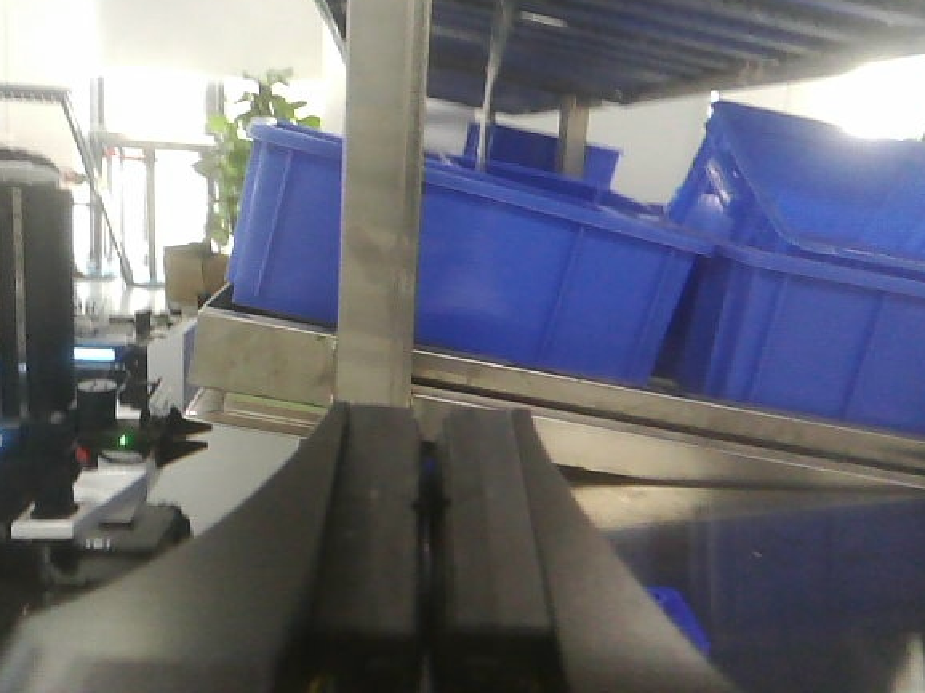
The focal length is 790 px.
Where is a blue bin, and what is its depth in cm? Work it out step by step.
Location: (797, 333)
Edge pixels: (806, 411), (833, 264)
Size in pixels = sqrt((833 - 806)^2 + (411 - 264)^2) = 149 px
True size: about 14.5 cm
Depth = focal length * true size / size in pixels = 790 * 14.5 / 149 = 76.9 cm
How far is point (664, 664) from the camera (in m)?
0.065
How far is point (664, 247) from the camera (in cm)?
79.5
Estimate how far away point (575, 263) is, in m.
0.787
